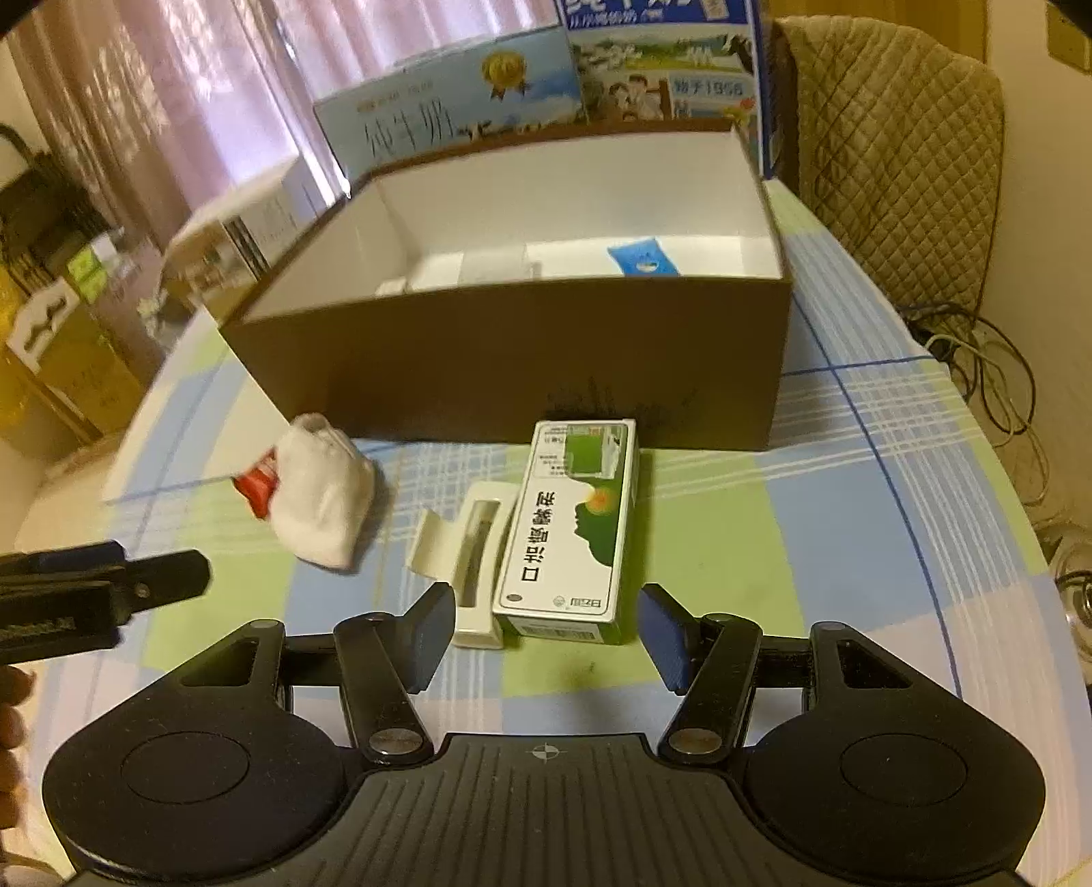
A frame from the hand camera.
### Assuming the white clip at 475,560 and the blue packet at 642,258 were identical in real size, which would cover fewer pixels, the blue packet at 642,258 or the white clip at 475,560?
the blue packet

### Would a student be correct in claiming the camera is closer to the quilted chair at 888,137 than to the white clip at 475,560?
no

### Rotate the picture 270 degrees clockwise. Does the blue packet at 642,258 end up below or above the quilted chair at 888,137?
below

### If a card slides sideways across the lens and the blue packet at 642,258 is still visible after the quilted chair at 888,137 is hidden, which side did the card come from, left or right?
right

